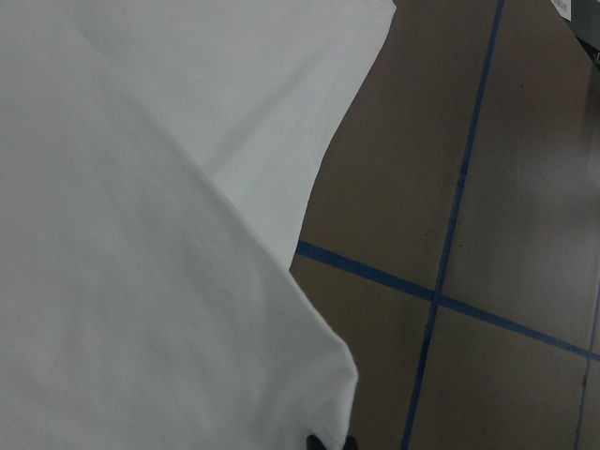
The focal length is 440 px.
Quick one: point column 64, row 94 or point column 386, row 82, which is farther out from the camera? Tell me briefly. Probably point column 386, row 82.
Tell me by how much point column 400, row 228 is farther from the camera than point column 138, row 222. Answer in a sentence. Point column 400, row 228 is 141 millimetres farther back.
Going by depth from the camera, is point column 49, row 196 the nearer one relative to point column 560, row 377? Yes.
